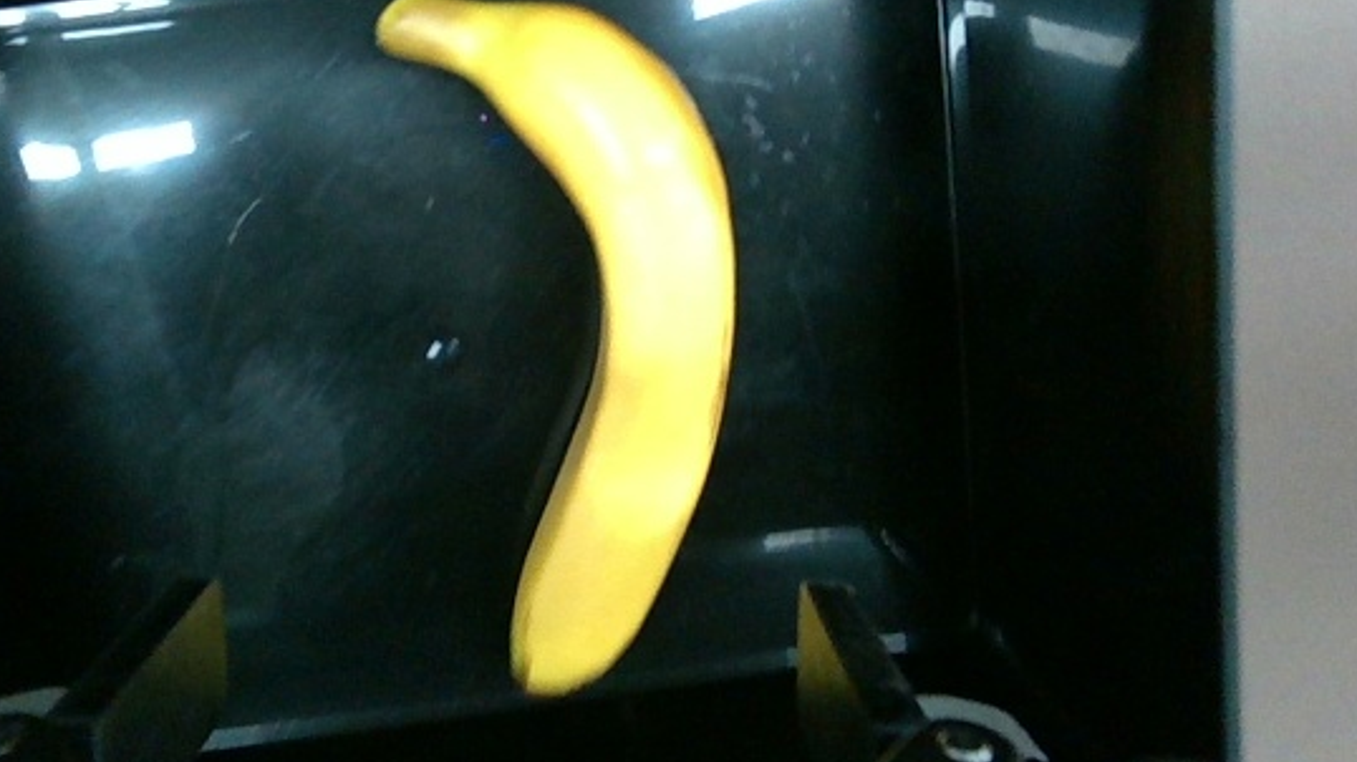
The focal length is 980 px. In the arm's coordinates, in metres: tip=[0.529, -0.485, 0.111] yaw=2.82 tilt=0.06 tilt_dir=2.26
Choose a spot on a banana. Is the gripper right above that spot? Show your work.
Banana: pixel (644, 309)
Where the gripper would land: (514, 434)
Offset right in the image ≈ 0.033 m
Offset up in the image ≈ 0.041 m
Image right, in the arm's axes = (cos(yaw), sin(yaw)) = (cos(2.82), sin(2.82)) = (-0.949, 0.316)
Image up, in the arm's axes = (-sin(yaw), cos(yaw)) = (-0.316, -0.949)
Move = offset right × image right + offset up × image up = 0.033 × (-0.949, 0.316) + 0.041 × (-0.316, -0.949) = (-0.044, -0.028) m
Target = tip + move = (0.529, -0.485) + (-0.044, -0.028) = (0.485, -0.513) m
Distance to move = √((-0.044)² + (-0.028)²) = 0.052 m
Lined up (within 0.02 m)? 0.052 ≥ 0.02, so no
